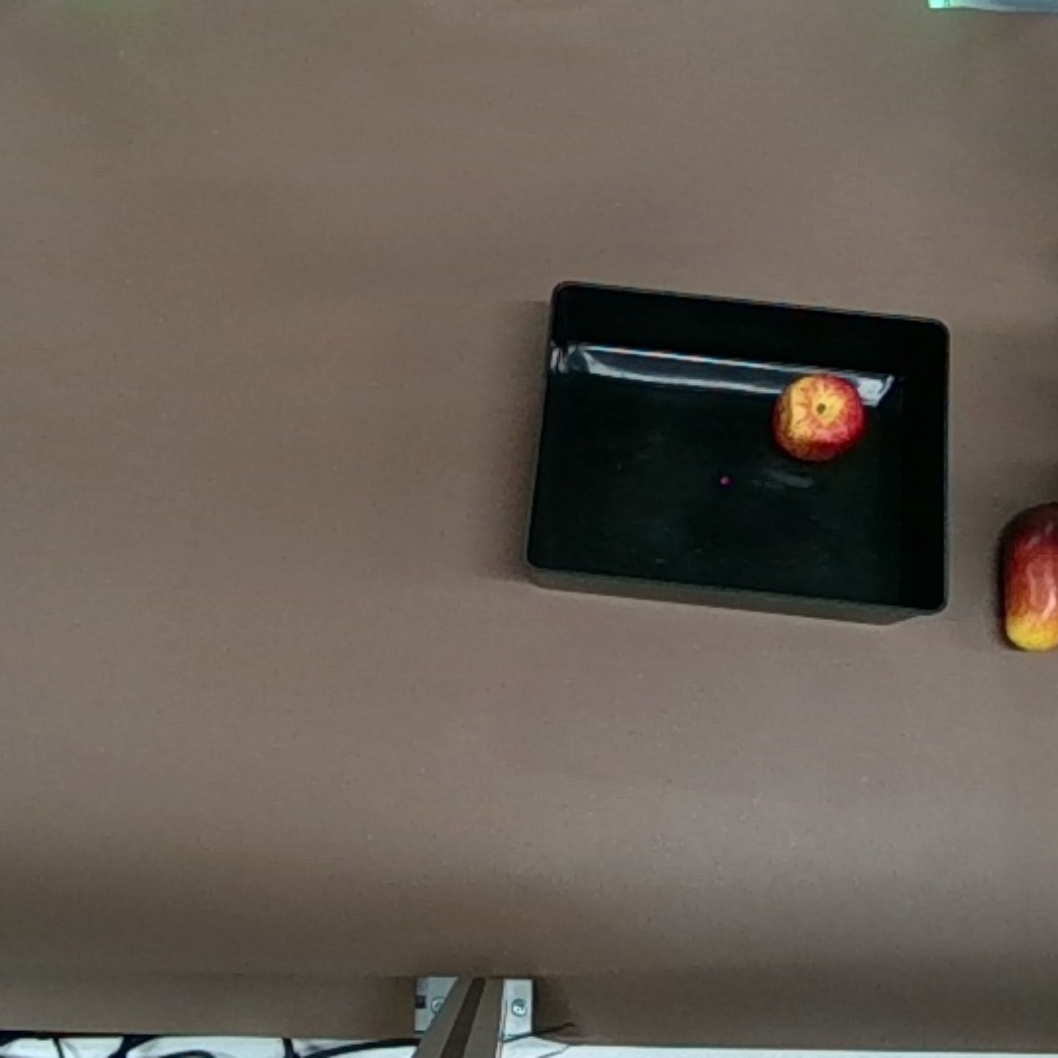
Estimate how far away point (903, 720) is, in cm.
103.1
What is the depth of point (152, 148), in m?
1.201
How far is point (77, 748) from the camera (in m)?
1.025
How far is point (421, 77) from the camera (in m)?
1.224
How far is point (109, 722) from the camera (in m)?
1.030
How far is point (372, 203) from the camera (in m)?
1.186
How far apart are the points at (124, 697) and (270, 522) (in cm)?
18.2
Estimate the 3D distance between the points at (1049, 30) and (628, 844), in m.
0.864
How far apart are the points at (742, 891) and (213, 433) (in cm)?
57.5
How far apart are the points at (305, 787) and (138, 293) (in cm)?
46.0
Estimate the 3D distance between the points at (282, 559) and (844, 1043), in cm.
57.4
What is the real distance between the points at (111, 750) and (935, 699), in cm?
66.3
